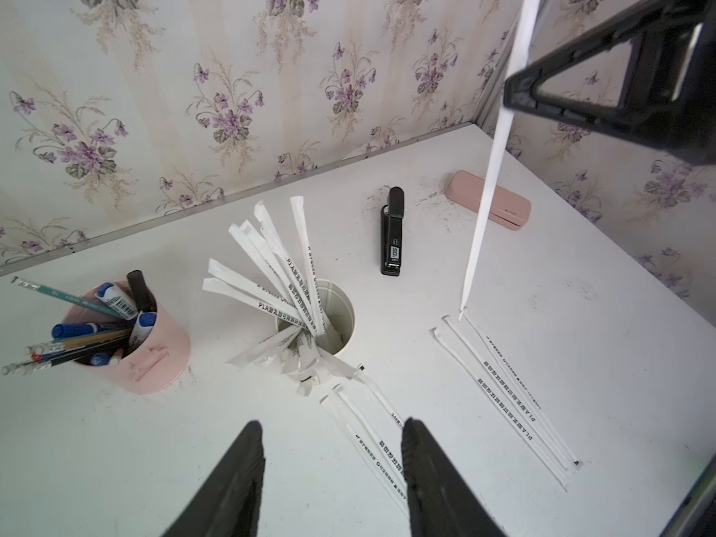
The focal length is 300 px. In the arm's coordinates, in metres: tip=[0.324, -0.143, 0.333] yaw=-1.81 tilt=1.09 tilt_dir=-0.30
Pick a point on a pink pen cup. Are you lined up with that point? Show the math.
Pink pen cup: pixel (159, 354)
Spot straight below the gripper: (310, 477)
Offset right in the picture ~ -0.176 m
Offset up in the picture ~ 0.104 m
Picture right, in the arm's axes = (cos(yaw), sin(yaw)) = (cos(-1.81), sin(-1.81)) = (-0.237, -0.972)
Picture up, in the arm's axes = (-sin(yaw), cos(yaw)) = (0.972, -0.237)
Move = offset right * picture right + offset up * picture up = -0.176 * (-0.237, -0.972) + 0.104 * (0.972, -0.237) = (0.143, 0.146) m
New position = tip + move = (0.324, -0.143) + (0.143, 0.146) = (0.467, 0.003) m
Length of the move = sqrt(0.143**2 + 0.146**2) = 0.204 m
Lined up (within 0.02 m)? 0.204 >= 0.02, so no
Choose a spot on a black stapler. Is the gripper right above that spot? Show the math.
Black stapler: pixel (394, 238)
Spot straight below the gripper: (310, 477)
Offset right in the picture ~ 0.122 m
Offset up in the picture ~ 0.316 m
Picture right, in the arm's axes = (cos(yaw), sin(yaw)) = (cos(-1.81), sin(-1.81)) = (-0.237, -0.972)
Picture up, in the arm's axes = (-sin(yaw), cos(yaw)) = (0.972, -0.237)
Move = offset right * picture right + offset up * picture up = 0.122 * (-0.237, -0.972) + 0.316 * (0.972, -0.237) = (0.278, -0.193) m
New position = tip + move = (0.324, -0.143) + (0.278, -0.193) = (0.602, -0.336) m
Length of the move = sqrt(0.278**2 + (-0.193)**2) = 0.338 m
Lined up (within 0.02 m)? 0.338 >= 0.02, so no
